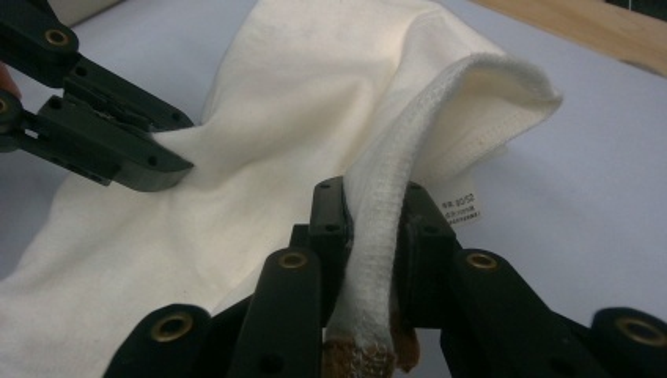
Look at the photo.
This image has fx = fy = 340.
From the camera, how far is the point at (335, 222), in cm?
roughly 7.9 centimeters

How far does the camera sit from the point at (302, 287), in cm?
roughly 6.1 centimeters

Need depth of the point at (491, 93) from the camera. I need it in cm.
roughly 10.1 centimeters

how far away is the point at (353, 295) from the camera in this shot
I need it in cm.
roughly 7.7 centimeters

